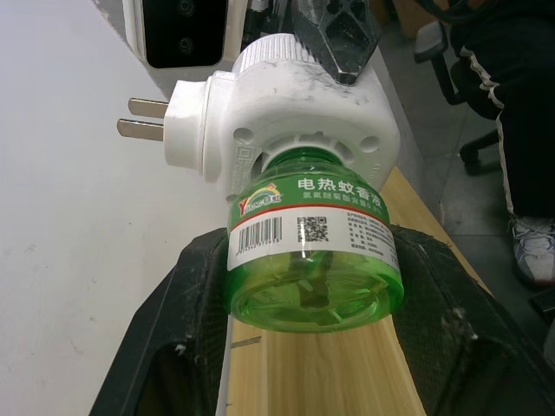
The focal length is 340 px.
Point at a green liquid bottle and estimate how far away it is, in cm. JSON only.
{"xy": [313, 266], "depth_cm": 6.5}
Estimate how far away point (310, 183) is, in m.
0.079
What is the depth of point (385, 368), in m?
0.328
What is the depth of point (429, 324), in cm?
6.7
